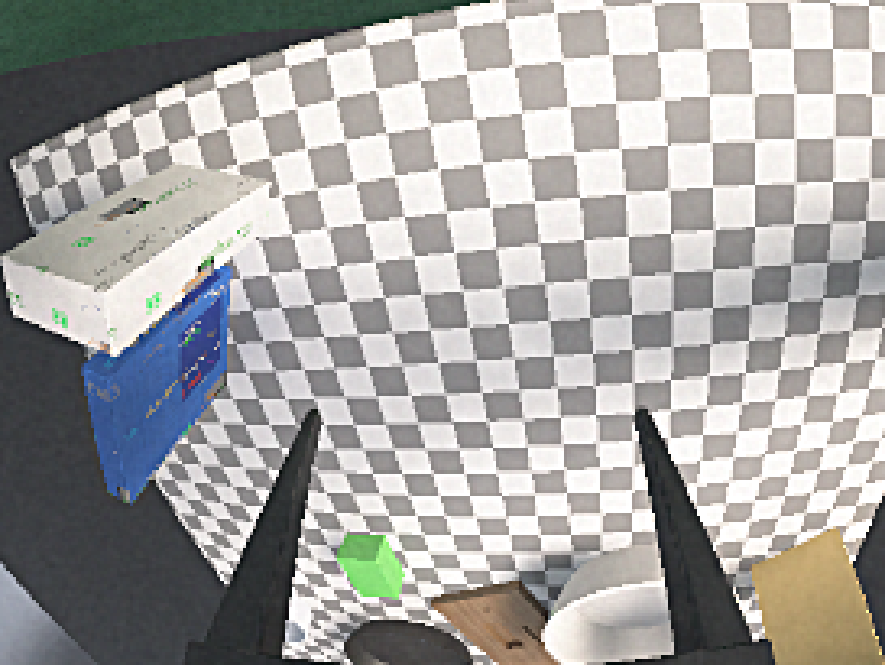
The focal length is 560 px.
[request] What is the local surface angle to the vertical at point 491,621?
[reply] 83 deg
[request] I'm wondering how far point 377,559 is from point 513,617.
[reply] 12.6 centimetres
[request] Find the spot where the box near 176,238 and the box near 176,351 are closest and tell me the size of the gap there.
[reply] 2.7 centimetres
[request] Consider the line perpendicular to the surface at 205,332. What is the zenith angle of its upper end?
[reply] 90 deg
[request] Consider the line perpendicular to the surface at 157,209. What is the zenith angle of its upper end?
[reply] 90 deg
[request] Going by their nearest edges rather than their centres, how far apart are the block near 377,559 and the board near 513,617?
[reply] 3.5 centimetres
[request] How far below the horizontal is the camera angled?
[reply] 57 deg
